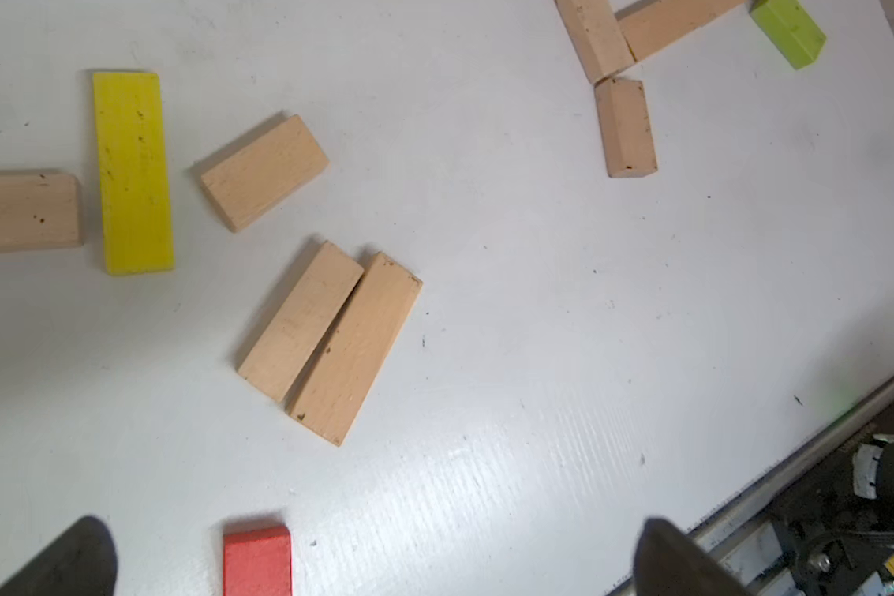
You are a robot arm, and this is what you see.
**Question:** what length is the yellow block @ (128, 99)
**Answer:** 8.8 cm or so.

**Question:** Between the short beige plank @ (291, 336) and the yellow block @ (128, 99), how far is it?
**Answer:** About 12.8 cm apart.

